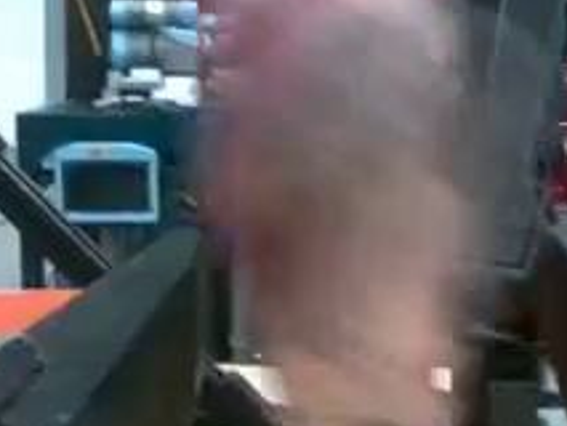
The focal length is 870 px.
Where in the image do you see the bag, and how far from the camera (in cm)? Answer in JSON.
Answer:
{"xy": [323, 30], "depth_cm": 9.9}

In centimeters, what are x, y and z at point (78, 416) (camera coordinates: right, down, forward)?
(-1.5, 1.4, 6.3)

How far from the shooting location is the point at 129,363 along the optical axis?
0.074m

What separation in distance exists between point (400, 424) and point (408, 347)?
0.44 inches

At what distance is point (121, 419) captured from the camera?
7.3 cm

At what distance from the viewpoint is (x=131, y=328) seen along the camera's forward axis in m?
0.077

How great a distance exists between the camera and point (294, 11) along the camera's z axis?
99mm

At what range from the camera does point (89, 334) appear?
7.6 cm

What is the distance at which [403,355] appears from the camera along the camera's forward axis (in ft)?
0.369

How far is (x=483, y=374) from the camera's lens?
51.0 cm

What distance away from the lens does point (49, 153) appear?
2.522m

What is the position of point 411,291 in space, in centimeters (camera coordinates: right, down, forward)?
(1.6, 1.0, 11.0)
